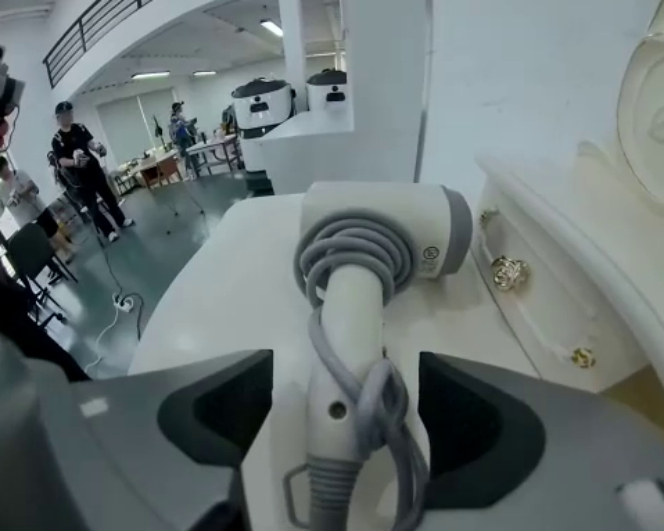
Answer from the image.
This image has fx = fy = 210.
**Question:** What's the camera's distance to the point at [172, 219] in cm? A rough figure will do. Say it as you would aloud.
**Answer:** two hundred fifteen centimetres

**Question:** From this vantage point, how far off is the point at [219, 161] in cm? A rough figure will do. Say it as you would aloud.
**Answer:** three hundred seven centimetres

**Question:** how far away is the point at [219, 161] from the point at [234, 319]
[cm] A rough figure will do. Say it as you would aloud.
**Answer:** three hundred eighty-five centimetres

